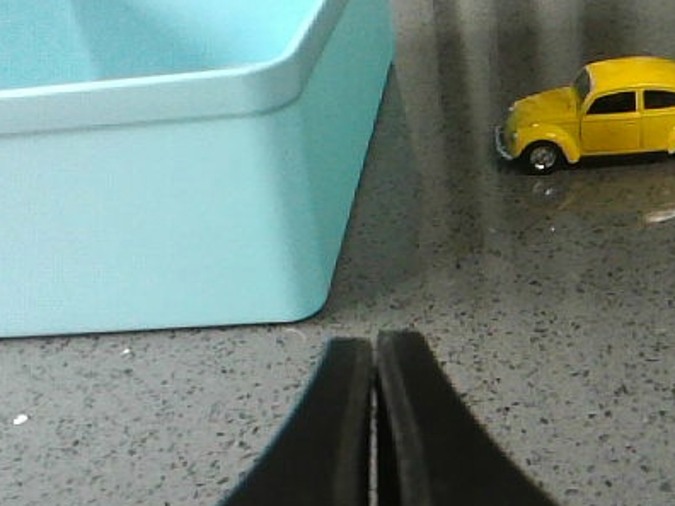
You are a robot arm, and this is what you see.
distance from camera to pixel (237, 189):
11 inches
box (x, y):
(103, 189)
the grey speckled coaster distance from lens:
not in frame
d(pixel (249, 11), pixel (195, 229)):
12 inches
